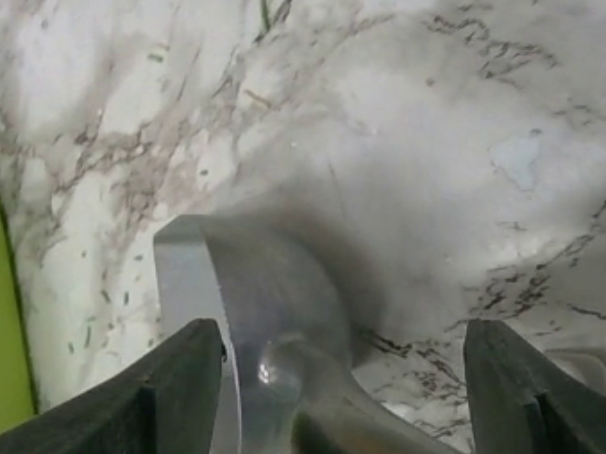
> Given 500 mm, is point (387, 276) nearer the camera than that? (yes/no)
Yes.
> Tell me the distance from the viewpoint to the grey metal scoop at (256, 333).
That's 198 mm.
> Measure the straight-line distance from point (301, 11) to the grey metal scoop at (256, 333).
Around 105 mm, point to point.
